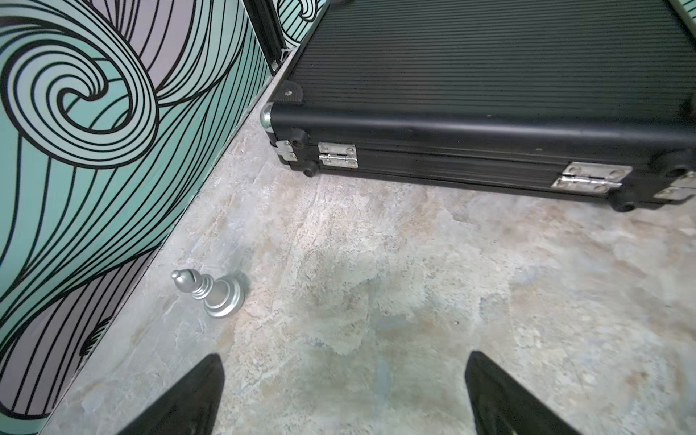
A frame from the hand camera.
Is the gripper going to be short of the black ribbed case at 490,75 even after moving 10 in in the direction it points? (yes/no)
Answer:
No.
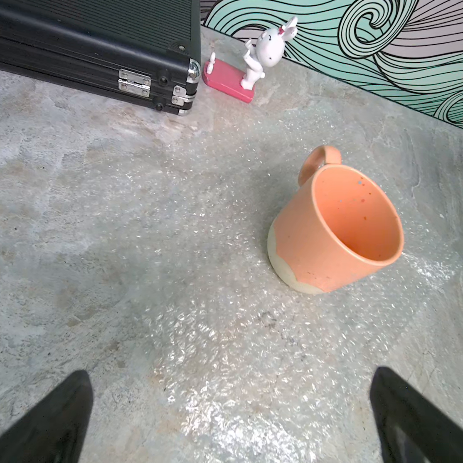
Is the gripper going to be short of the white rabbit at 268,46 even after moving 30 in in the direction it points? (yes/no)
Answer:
No.
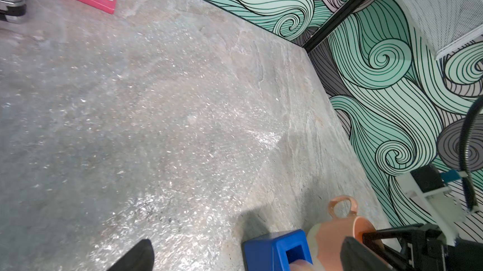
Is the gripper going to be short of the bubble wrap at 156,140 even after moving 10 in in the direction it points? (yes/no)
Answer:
No.
